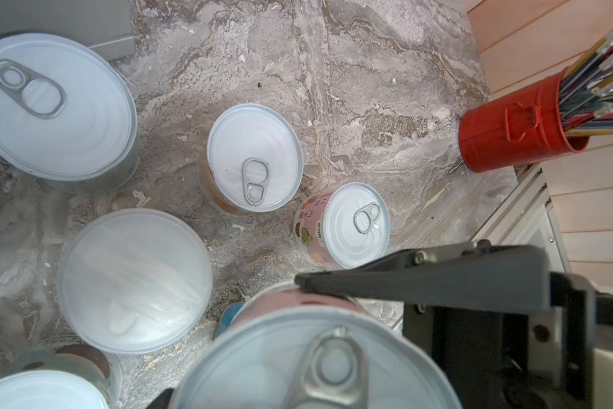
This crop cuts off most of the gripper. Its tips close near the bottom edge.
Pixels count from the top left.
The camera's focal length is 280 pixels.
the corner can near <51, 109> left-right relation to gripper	left
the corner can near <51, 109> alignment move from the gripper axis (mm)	137 left and 79 up
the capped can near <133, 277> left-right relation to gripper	left
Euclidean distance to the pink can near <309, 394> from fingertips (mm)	35
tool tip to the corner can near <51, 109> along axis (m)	0.111
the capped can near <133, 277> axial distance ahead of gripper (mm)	67
